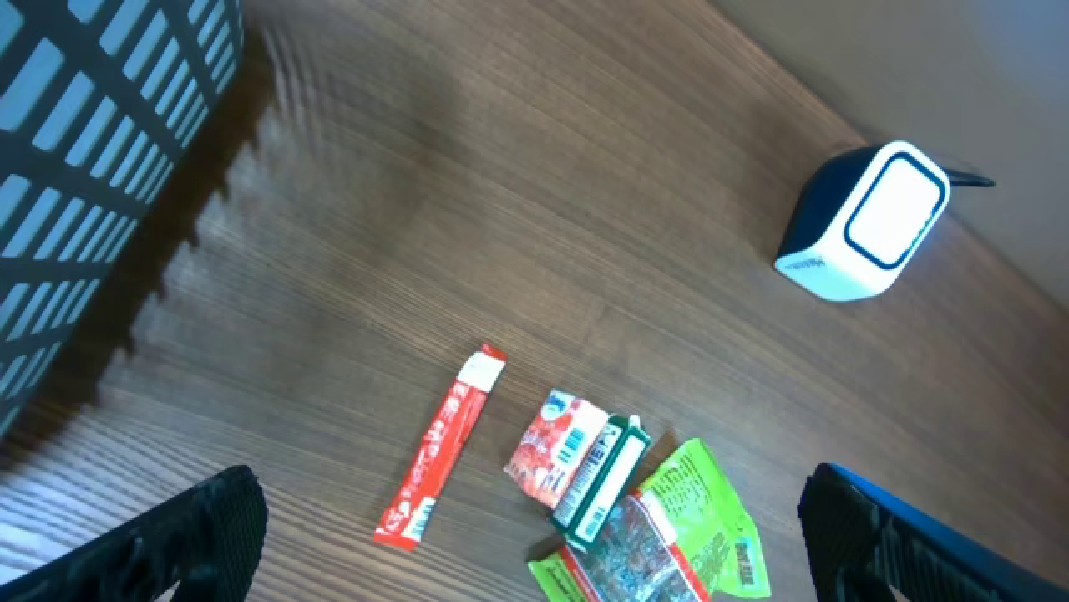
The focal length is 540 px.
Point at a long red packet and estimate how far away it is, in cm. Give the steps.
Position in the image: (403, 525)
Opposite edges: (393, 544), (492, 347)
Apparent size = √((492 − 393)² + (544 − 347)²) = 220 px
Real size ≈ 15.2 cm
Depth = focal length × real size / apparent size = 540 × 15.2 / 220 = 37.3 cm
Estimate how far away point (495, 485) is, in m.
0.41
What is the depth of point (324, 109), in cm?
36.5
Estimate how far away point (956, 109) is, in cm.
46.2
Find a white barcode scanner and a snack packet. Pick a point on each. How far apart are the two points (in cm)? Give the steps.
White barcode scanner: pixel (874, 199), depth ≈ 43.5 cm
Snack packet: pixel (565, 427), depth ≈ 37.2 cm
Gap across the image ≈ 30.4 cm
Depth gap = 43.5 − 37.2 = 6.3 cm
Distance = √(gap across the image² + depth gap²) = √(30.4² + 6.3²) = 31.0 cm
